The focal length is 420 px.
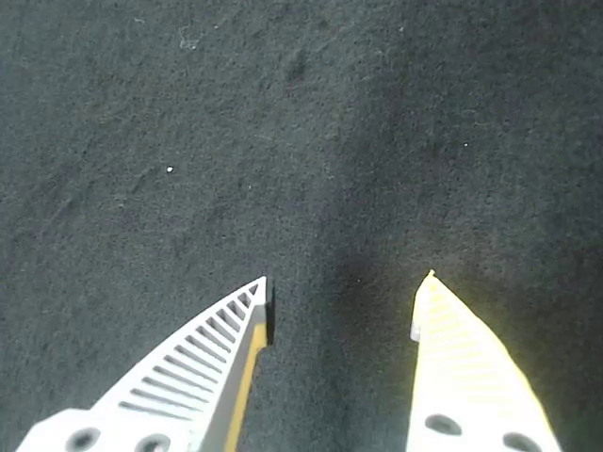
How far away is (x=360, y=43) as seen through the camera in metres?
0.163

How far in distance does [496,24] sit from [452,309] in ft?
0.351

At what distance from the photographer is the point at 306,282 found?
0.492 feet

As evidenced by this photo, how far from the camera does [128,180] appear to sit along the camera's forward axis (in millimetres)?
179

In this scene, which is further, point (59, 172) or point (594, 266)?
point (59, 172)

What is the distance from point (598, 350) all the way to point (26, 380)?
205mm

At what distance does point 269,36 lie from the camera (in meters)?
0.174

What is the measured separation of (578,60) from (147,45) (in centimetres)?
17.0

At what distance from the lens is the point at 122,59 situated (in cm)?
19.3

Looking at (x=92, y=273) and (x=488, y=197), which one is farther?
(x=92, y=273)

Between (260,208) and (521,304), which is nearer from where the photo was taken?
(521,304)

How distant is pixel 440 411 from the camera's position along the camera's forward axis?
0.074 meters

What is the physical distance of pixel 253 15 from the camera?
179mm

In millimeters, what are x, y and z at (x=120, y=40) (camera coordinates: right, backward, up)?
(-83, -195, 85)

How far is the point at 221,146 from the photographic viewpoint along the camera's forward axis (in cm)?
17.0

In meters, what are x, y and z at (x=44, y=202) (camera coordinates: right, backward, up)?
(-0.113, -0.188, 0.011)

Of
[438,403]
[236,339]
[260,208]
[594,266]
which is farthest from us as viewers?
[260,208]

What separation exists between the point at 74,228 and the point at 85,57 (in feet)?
0.268

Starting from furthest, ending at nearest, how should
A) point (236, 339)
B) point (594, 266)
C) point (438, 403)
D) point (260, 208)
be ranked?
1. point (260, 208)
2. point (594, 266)
3. point (236, 339)
4. point (438, 403)

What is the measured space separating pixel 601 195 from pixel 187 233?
0.142 metres

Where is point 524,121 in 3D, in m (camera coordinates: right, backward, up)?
(0.074, -0.142, 0.035)

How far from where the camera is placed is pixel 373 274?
0.145 m

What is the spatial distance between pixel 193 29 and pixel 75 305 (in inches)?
4.98
